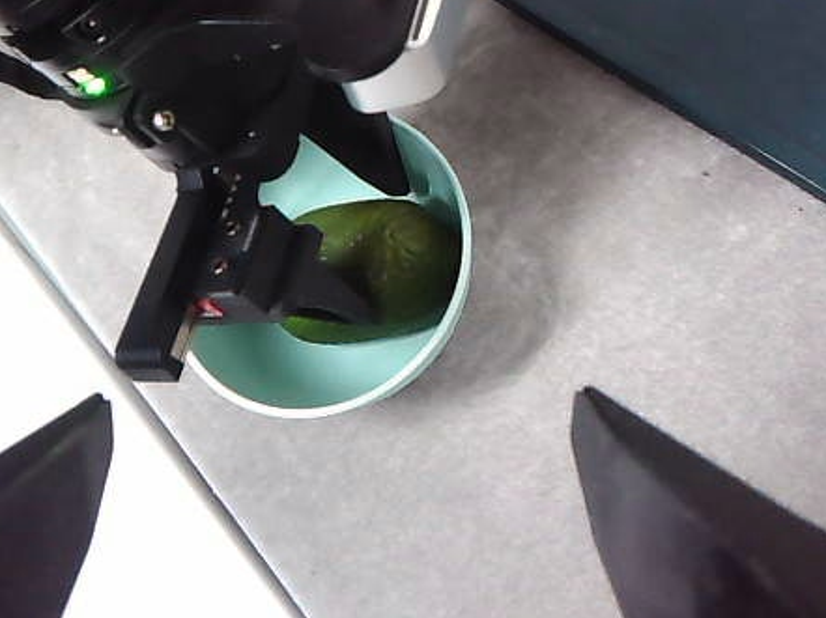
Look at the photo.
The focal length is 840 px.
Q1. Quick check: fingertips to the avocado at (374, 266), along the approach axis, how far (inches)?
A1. 6.6 inches.

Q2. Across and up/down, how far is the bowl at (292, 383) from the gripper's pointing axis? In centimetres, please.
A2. Left 2.0 centimetres / down 10.4 centimetres.

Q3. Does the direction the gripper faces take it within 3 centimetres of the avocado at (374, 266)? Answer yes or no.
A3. No.

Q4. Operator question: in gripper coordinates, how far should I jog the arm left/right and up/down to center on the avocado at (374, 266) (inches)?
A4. Right 0.4 inches / down 2.1 inches.

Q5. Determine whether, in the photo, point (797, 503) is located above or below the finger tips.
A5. Below.

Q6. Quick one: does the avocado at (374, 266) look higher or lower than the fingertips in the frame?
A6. Higher.

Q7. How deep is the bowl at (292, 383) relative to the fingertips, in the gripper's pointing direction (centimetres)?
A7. 17.3 centimetres.

